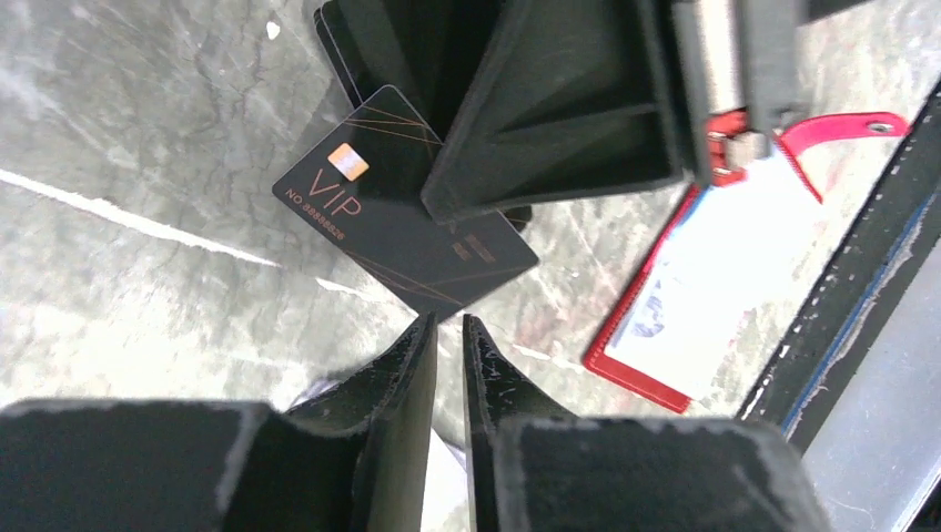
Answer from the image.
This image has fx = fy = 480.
1. Between the red card holder located at (x=727, y=221) and the black VIP card located at (x=351, y=187), which sits closer to the tool tip? Answer in JSON.
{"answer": "black VIP card"}
